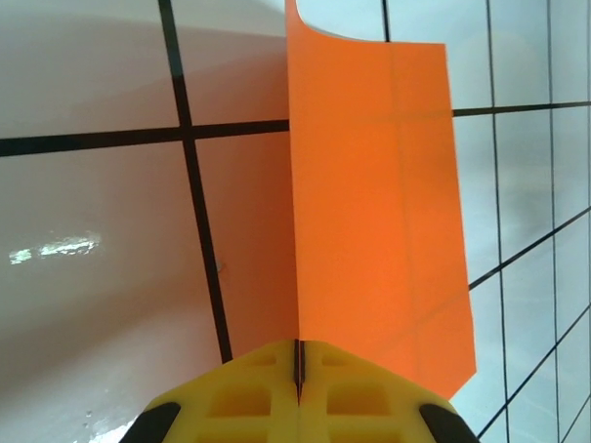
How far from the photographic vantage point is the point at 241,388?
7.0 centimetres

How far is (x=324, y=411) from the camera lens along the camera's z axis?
0.201 ft

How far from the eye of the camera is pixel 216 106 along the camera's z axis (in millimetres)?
117

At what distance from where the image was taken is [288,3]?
0.436ft

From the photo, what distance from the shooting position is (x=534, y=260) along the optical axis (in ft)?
0.95

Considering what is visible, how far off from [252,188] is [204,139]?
22mm

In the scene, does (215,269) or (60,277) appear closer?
(60,277)

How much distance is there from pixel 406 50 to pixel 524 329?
0.732 feet

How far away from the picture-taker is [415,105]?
18.1 cm

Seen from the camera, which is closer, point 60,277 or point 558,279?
point 60,277

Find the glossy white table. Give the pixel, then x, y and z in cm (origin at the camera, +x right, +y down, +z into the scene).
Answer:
[81,315], at (-5.4, 2.4, 9.6)

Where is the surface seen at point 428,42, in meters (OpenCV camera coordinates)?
(0.065, -0.087, 0.186)

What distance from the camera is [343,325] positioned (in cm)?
15.6

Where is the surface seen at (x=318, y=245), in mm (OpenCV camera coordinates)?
(9, 9, 145)

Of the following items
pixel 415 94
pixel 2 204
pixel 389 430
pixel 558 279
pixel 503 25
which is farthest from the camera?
pixel 558 279

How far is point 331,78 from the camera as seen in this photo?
5.72 inches

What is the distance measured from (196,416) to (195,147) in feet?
0.25

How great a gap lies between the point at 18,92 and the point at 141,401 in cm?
8.5
